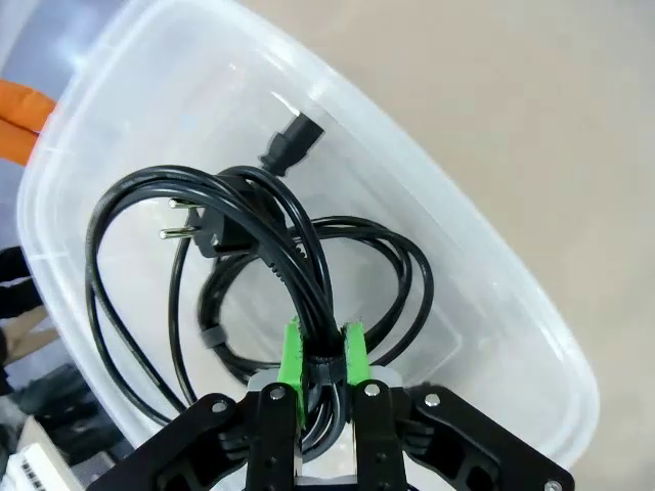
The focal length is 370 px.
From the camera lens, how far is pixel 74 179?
22.7cm

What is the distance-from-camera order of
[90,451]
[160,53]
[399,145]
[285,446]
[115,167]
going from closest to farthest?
[285,446] → [399,145] → [160,53] → [115,167] → [90,451]

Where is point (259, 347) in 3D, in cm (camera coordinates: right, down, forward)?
(-5.1, 7.3, 27.8)

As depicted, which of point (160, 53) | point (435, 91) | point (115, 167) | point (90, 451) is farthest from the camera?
point (90, 451)

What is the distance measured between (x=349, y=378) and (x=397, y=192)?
0.157m

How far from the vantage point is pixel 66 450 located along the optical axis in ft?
3.773

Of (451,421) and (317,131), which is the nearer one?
(451,421)

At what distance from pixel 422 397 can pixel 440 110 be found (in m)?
0.194

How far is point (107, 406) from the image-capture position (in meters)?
0.179

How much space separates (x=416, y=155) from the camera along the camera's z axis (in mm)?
126

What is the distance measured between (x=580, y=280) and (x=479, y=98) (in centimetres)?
14.2

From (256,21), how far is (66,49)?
233.2cm

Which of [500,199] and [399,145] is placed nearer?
[399,145]

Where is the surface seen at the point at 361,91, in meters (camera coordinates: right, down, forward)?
(0.025, -0.114, 0.244)

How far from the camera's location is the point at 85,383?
148.0 cm

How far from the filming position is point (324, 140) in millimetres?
250

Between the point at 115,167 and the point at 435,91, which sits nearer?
the point at 435,91

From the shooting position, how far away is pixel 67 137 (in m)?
0.199

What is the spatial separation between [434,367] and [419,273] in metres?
0.068

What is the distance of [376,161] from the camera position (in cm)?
24.4

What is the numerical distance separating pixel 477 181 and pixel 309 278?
0.486 feet

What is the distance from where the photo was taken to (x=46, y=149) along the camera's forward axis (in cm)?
19.5

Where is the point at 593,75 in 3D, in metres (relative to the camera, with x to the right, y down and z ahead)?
(0.191, -0.127, 0.193)
